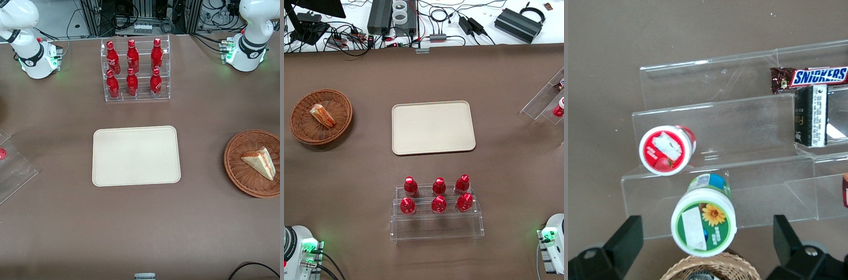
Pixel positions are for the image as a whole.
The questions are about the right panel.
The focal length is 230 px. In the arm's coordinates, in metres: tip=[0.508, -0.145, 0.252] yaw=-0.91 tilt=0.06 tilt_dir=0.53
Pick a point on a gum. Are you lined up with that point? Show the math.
Gum: at (703, 225)
Going straight down, the gripper lands at: (711, 202)
Gap right in the picture ≈ -0.007 m
Gap up in the picture ≈ -0.019 m
Picture right, in the arm's axes = (cos(yaw), sin(yaw)) = (cos(-0.91), sin(-0.91)) = (0.614, -0.790)
Picture up, in the arm's axes = (-sin(yaw), cos(yaw)) = (0.790, 0.614)
Move = gap right × picture right + gap up × picture up = -0.007 × (0.614, -0.790) + (-0.019) × (0.790, 0.614) = (-0.019, -0.006) m
Target = tip + move = (0.508, -0.145) + (-0.019, -0.006) = (0.489, -0.151) m
Distance to move = √((-0.019)² + (-0.006)²) = 0.01992 m
Lined up (within 0.02 m)? 0.01992 < 0.02, so yes
